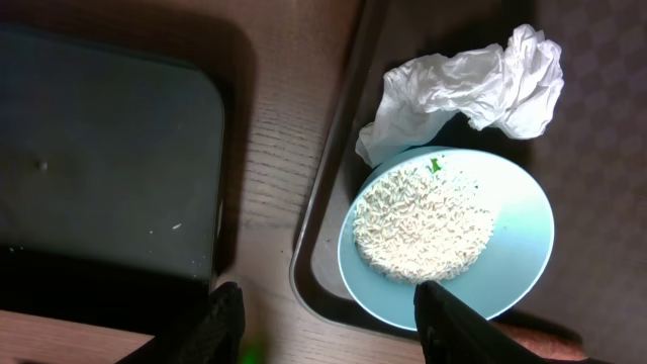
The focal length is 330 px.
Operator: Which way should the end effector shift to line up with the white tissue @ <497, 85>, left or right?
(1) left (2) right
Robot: 2
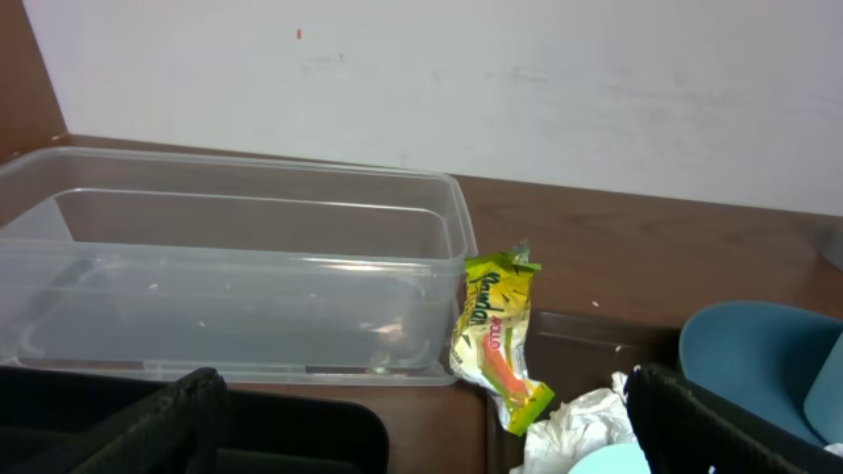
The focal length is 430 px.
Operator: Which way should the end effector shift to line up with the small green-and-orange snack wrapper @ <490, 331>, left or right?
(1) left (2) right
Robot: 2
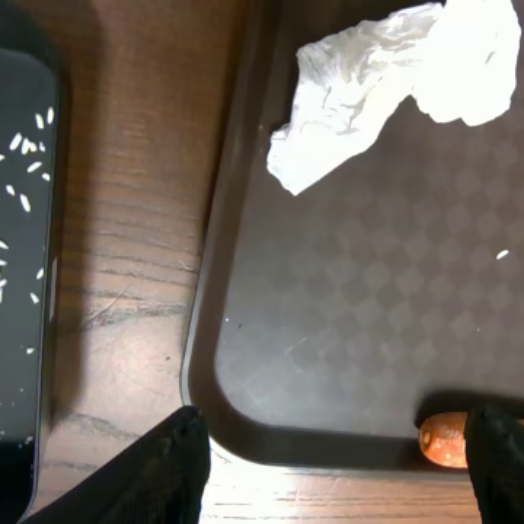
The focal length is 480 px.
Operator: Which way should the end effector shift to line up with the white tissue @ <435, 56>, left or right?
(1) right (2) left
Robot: 1
